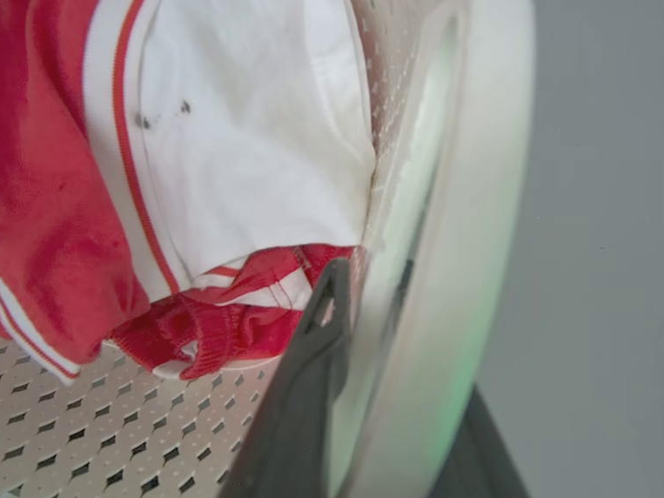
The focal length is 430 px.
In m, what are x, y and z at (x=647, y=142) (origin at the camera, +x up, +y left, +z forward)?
(0.102, -0.302, 0.383)

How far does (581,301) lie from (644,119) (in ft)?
0.607

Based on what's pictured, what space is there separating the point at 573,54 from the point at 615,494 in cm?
39.4

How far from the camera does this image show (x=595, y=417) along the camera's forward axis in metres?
0.377

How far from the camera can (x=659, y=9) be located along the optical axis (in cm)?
38.0

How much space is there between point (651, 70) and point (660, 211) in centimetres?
13.5

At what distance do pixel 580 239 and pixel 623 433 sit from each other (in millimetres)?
184

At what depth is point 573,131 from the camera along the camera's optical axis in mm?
389

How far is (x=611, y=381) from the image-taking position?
38.2 cm

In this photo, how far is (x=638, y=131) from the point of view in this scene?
38.4 cm

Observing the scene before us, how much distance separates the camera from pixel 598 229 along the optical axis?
15.23 inches

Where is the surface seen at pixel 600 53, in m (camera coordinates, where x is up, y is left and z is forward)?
(0.188, -0.256, 0.386)

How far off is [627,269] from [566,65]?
203mm

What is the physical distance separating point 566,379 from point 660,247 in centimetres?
15.5

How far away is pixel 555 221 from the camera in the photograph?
1.281 feet

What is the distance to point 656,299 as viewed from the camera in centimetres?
38.1

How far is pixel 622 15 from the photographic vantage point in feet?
1.257

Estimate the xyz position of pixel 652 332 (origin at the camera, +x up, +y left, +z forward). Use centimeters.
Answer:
(-7.9, -30.4, 38.1)
